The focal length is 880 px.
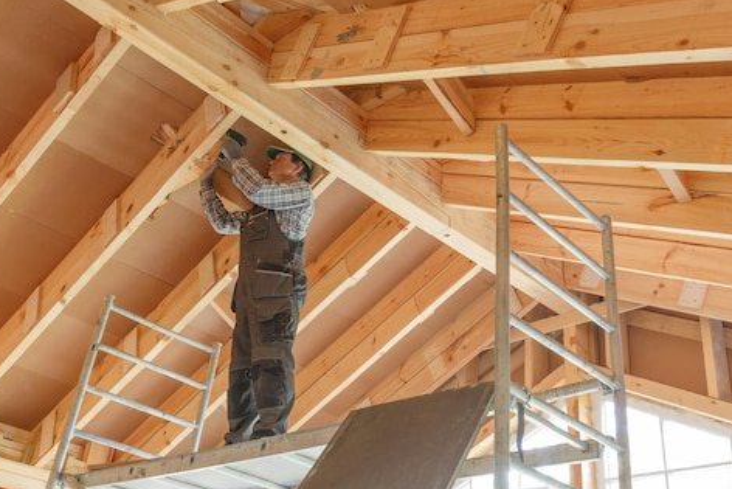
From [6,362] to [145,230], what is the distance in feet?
3.18

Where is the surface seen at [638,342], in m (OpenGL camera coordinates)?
(1.70, -0.61, -5.44)

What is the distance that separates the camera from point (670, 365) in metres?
5.25

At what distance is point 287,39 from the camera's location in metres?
3.68

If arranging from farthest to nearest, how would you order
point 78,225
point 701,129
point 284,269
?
point 78,225
point 284,269
point 701,129

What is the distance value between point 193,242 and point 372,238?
3.14 feet

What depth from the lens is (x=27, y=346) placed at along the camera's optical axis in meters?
4.51

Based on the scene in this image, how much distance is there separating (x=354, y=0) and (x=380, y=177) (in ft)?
2.78

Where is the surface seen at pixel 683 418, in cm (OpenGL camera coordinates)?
(189, -103, -520)

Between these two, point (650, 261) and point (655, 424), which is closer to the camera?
point (650, 261)

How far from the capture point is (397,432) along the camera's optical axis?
2.55 m

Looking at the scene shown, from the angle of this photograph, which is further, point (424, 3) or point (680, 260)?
point (680, 260)

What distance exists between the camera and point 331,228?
16.1ft

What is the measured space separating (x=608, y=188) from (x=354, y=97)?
4.12 ft

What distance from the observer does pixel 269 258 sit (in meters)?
3.70

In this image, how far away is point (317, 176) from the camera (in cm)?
427

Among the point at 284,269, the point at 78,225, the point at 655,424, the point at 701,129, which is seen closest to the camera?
the point at 701,129

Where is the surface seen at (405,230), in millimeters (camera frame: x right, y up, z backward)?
(206, 73, -4551)

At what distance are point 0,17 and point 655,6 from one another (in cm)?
265

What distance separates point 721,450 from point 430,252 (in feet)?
6.63

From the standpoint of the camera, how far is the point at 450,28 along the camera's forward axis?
10.2ft

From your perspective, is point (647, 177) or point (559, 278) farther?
point (559, 278)

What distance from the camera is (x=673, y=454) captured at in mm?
5162
